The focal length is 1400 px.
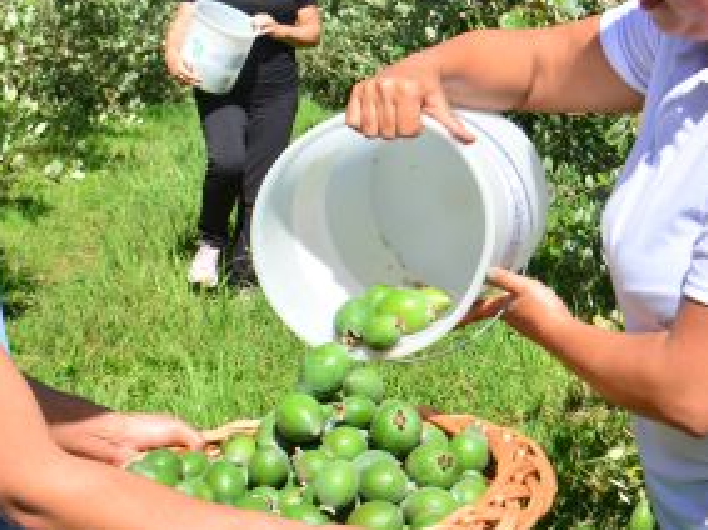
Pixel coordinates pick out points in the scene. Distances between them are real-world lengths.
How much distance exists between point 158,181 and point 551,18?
594 centimetres

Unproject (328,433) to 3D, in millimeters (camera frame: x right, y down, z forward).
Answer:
(-42, 284, 2394)

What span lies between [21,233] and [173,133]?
4175 mm

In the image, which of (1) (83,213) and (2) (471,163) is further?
(1) (83,213)

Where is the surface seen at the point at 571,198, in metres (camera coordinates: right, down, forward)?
(0.72, -0.22, 4.59)

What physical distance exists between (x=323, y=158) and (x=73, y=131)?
9838mm

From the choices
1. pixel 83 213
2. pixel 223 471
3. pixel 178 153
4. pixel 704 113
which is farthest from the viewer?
pixel 178 153

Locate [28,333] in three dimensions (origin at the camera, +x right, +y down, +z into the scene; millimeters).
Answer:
(-1438, 300, 6257)

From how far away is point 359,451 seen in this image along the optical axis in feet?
7.79

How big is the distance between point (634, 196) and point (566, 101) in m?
0.61

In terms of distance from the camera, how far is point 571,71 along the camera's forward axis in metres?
2.46

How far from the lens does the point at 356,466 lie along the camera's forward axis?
2272 millimetres

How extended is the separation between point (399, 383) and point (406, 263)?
95.6 inches

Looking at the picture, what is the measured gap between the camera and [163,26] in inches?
594

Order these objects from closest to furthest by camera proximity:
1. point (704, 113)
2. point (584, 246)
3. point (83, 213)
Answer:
point (704, 113), point (584, 246), point (83, 213)

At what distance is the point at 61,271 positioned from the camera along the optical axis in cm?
761

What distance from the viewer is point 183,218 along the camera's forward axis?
8308 mm

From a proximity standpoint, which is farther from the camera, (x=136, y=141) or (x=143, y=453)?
(x=136, y=141)

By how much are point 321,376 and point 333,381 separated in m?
0.03

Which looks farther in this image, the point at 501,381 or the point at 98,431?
the point at 501,381

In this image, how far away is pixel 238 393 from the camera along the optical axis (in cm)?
524

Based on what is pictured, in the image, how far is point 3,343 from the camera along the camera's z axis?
1.81 m

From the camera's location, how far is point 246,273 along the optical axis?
22.9 ft
